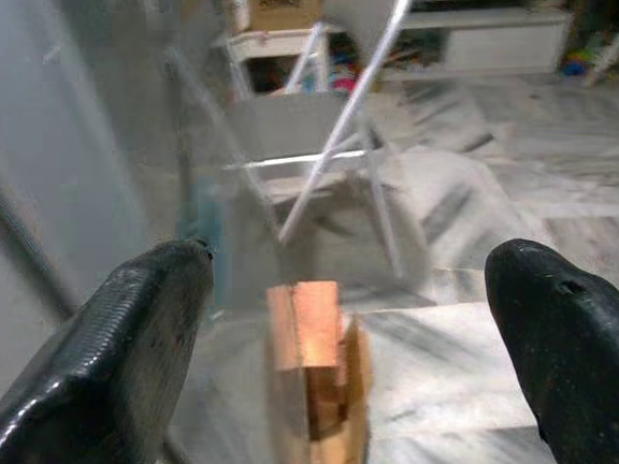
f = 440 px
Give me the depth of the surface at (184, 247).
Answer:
9.2 centimeters.
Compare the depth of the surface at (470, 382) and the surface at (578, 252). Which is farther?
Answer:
The surface at (578, 252).
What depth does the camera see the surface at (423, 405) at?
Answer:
89.5 centimeters.
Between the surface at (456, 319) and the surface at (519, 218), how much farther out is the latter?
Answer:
27.9 centimeters.
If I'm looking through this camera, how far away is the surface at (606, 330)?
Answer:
6.3 centimeters.
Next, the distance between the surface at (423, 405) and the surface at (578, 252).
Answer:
66.4 centimeters.
